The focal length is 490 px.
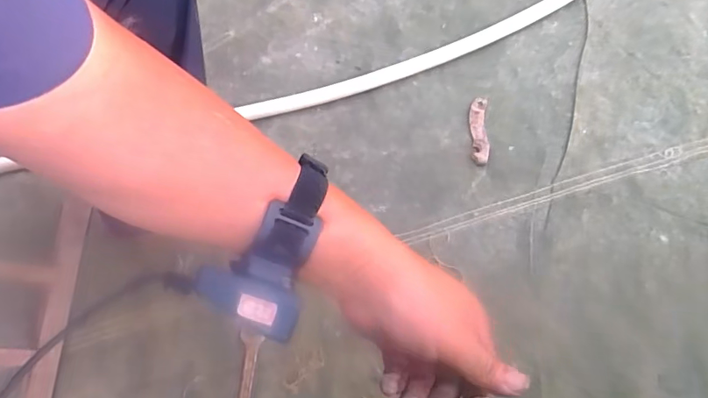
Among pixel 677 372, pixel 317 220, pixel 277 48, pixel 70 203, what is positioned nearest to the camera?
pixel 317 220

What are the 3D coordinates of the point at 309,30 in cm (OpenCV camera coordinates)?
(-6.6, -25.3, 73.5)

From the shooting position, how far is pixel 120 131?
26.3 centimetres

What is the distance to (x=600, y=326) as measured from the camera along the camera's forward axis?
1.893ft

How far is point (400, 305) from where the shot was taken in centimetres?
31.8

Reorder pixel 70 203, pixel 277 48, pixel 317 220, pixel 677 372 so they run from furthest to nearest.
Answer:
pixel 277 48 → pixel 70 203 → pixel 677 372 → pixel 317 220

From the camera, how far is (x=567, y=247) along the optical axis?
0.615 m

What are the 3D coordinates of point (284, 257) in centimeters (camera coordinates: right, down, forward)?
(-4.4, 3.7, 31.1)

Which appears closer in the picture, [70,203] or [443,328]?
[443,328]

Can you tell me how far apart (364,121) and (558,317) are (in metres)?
0.352

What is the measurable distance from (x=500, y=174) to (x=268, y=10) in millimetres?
422

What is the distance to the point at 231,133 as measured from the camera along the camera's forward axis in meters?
0.295

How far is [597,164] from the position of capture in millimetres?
645

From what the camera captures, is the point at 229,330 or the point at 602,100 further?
the point at 602,100

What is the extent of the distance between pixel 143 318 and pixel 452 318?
438 mm

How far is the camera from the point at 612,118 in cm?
66.1

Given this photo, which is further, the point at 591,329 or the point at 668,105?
the point at 668,105

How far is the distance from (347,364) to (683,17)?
2.191 feet

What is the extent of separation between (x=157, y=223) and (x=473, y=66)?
1.760 ft

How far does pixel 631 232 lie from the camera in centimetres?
61.7

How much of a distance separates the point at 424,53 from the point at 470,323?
18.66 inches

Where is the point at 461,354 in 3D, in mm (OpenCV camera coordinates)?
(70, 101, 319)

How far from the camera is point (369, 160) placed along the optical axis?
0.668m
